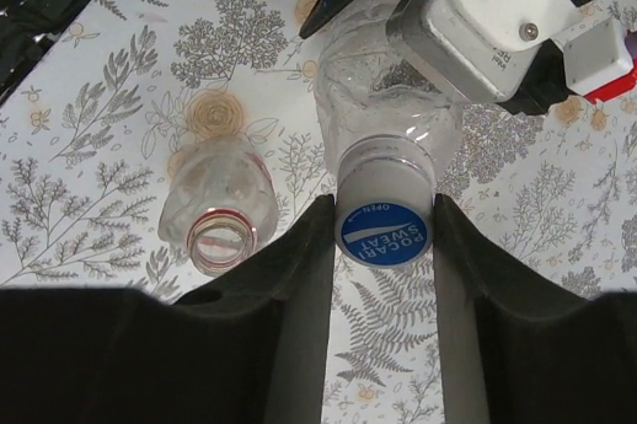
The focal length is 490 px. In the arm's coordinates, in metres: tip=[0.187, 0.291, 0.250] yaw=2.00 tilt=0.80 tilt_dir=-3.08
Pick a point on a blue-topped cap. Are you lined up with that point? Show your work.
Blue-topped cap: pixel (384, 235)
Going straight down, the gripper lands at: (385, 206)
Error right in the picture ~ -0.006 m
Error up in the picture ~ -0.003 m
Picture right, in the arm's axes = (cos(yaw), sin(yaw)) = (cos(2.00), sin(2.00)) = (-0.416, 0.909)
Picture up, in the arm's axes = (-sin(yaw), cos(yaw)) = (-0.909, -0.416)
Move = error right * picture right + error up * picture up = -0.006 * (-0.416, 0.909) + (-0.003) * (-0.909, -0.416) = (0.005, -0.004) m
Target = tip + move = (0.187, 0.291) + (0.005, -0.004) = (0.192, 0.287) m
Distance to move = sqrt(0.005**2 + (-0.004)**2) = 0.006 m
Lined up (within 0.02 m)? 0.006 < 0.02, so yes
